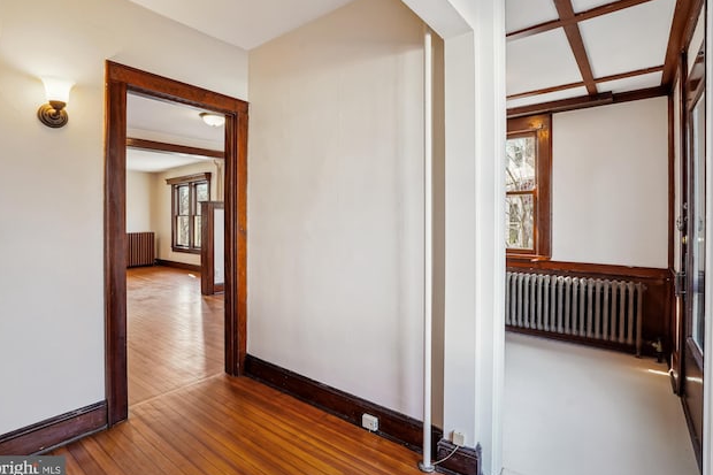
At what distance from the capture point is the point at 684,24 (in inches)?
97.1

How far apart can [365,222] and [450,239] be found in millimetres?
603

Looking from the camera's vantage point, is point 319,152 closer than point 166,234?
Yes

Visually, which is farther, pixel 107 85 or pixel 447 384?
pixel 107 85

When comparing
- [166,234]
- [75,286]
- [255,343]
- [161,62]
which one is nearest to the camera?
[75,286]

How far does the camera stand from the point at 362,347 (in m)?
2.39

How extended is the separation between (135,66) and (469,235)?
242cm

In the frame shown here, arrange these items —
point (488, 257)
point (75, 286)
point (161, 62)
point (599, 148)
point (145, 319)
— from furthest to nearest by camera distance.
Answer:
point (145, 319), point (599, 148), point (161, 62), point (75, 286), point (488, 257)

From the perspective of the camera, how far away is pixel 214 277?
6682 mm

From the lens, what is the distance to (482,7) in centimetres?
188

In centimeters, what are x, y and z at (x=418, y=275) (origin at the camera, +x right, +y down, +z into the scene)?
(35, 21, 213)

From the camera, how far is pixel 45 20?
6.92 feet

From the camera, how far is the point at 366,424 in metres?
2.34

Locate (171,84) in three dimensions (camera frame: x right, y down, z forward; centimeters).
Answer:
(-133, -110, 271)

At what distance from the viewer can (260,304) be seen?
3096 millimetres

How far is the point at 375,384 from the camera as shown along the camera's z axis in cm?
234

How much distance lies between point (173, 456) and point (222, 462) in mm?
301

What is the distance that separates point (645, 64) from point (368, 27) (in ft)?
8.00

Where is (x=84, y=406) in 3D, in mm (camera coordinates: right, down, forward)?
(-1646, 1023, 2276)

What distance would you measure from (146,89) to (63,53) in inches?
18.7

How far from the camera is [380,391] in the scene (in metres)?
2.31

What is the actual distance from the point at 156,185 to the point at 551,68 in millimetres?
10071
